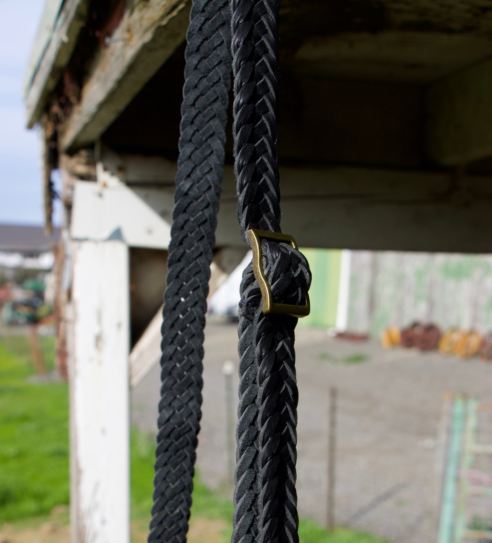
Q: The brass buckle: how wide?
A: around 0.021 m
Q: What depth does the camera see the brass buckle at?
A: around 0.337 m
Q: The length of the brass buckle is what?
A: around 0.037 m
